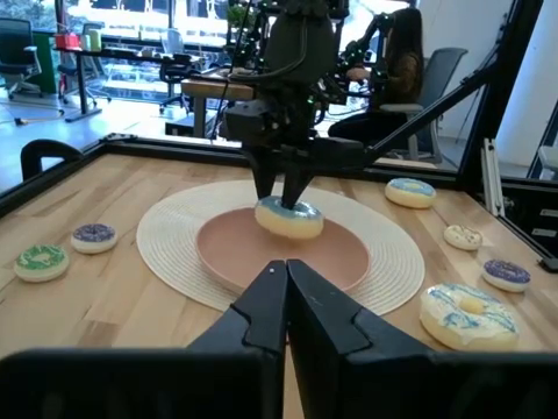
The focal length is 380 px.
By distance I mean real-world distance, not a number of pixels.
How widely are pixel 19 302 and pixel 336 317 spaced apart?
35.9 centimetres

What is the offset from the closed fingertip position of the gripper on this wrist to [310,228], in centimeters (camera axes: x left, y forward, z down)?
(-3.3, 32.6, 0.2)

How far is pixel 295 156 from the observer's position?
0.407 m

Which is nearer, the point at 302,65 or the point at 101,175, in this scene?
the point at 302,65

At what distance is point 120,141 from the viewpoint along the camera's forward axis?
2.583 ft

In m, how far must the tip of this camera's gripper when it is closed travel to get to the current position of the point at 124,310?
0.277

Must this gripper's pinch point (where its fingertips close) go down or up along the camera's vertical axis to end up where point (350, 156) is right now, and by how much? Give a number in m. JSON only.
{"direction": "up", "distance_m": 0.074}

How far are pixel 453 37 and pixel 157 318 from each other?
14.315ft

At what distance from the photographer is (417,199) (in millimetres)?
650

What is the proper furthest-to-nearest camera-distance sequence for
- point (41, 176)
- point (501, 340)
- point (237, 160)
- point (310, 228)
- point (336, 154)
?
point (237, 160)
point (41, 176)
point (310, 228)
point (336, 154)
point (501, 340)

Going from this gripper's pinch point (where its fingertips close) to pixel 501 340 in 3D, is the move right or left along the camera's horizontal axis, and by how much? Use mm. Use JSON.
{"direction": "right", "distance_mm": 184}

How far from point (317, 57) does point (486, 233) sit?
41.2cm

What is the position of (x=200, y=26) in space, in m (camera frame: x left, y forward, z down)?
(0.782, 3.699, -1.819)

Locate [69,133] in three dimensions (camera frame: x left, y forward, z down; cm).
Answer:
(199.1, 343.9, -72.3)

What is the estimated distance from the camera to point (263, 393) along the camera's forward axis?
36mm

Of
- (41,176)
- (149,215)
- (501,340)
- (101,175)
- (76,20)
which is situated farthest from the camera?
(76,20)

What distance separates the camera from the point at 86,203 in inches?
20.72

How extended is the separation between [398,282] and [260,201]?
0.597ft

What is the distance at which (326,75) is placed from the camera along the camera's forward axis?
35.9cm

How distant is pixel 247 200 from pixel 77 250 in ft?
0.876

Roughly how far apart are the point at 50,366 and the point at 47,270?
1.254 ft

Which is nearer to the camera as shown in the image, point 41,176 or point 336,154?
point 336,154

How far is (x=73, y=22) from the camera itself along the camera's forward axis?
3.763m

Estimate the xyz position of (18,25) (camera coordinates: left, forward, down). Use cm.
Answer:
(282.4, 387.5, -199.8)

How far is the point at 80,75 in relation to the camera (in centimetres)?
386.5

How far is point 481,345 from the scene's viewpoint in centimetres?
32.5

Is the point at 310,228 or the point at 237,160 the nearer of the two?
the point at 310,228
